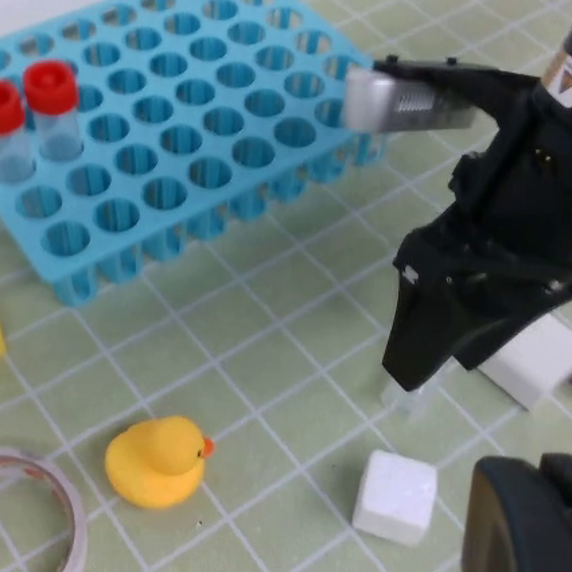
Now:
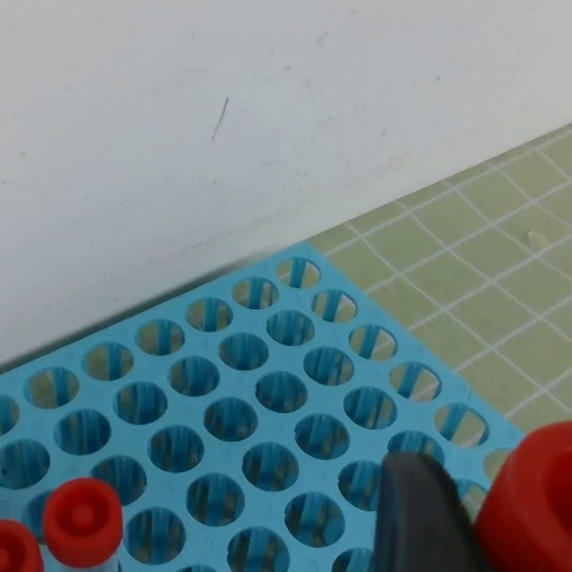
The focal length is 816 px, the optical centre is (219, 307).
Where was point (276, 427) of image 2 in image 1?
[201, 68]
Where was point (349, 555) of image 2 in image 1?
[245, 143]
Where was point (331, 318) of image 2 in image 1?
[257, 5]
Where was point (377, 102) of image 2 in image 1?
out of view
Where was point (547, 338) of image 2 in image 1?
[439, 37]
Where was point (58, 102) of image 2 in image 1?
out of view
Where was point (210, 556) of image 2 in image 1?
[145, 139]
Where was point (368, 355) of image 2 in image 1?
[281, 31]
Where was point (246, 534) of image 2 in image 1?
[174, 133]
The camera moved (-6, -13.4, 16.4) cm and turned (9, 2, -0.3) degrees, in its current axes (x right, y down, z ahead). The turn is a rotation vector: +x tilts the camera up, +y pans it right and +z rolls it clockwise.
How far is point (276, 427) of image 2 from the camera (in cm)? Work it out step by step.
Match in image 1: (201, 68)
Lens distortion: small
Corrected for the turn = (201, 68) rotated by (-9, -2, 0.3) degrees = (174, 202)
Parallax in y = 202 - 427 = -225 px
Pixels from centre = 202 - 307 = -105 px
Depth = (focal length × move down - pixels from centre × move ahead) / parallax = (816 × (-13.4) - (-105) × 16.4) / (-225) = (-10934.4 - (-1722)) / (-225) = -9212.4 / (-225) = 40.9 cm
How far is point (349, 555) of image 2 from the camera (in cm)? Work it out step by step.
Match in image 1: (245, 143)
Lens distortion: small
Corrected for the turn = (245, 143) rotated by (-9, -2, 0.3) degrees = (217, 273)
Parallax in y = 273 - 555 = -282 px
Pixels from centre = 273 - 307 = -34 px
Depth = (focal length × move down - pixels from centre × move ahead) / parallax = (816 × (-13.4) - (-34) × 16.4) / (-282) = (-10934.4 - (-557.6)) / (-282) = -10376.8 / (-282) = 36.8 cm
